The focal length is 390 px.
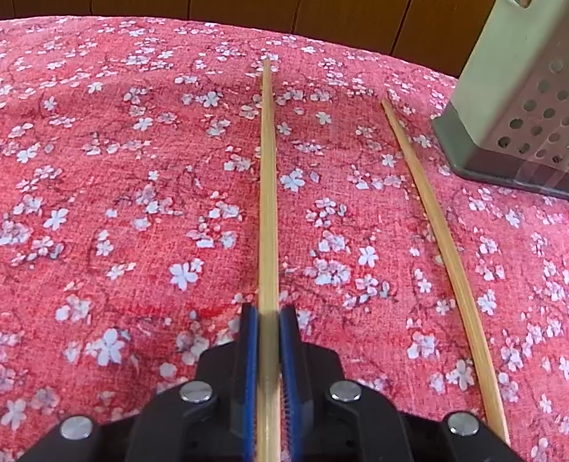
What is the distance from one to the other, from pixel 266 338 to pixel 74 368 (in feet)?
0.207

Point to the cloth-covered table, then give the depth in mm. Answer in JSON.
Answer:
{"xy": [17, 224], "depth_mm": 128}

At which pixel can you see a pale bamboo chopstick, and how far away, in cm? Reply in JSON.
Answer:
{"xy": [268, 193], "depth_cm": 16.0}

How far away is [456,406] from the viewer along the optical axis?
0.121 meters

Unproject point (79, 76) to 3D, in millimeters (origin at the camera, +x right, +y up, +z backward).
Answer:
(-123, 94, -195)

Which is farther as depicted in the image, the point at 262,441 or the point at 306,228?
the point at 306,228

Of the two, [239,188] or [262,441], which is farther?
[239,188]

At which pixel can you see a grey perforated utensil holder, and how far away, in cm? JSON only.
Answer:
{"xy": [554, 112], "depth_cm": 17.0}

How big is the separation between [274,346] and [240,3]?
1.315 meters

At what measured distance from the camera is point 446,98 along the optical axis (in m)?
0.264

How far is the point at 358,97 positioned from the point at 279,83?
5.1cm

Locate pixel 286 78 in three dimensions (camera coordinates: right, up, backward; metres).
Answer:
(0.002, 0.096, -0.230)

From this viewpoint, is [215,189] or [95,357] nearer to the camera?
[95,357]

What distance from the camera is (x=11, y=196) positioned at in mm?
135

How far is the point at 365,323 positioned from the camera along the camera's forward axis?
0.447ft

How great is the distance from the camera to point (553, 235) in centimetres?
19.5

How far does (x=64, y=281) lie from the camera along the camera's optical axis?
0.120 m

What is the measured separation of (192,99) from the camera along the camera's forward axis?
0.198m

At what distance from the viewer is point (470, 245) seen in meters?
0.173

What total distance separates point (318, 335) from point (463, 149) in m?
0.146
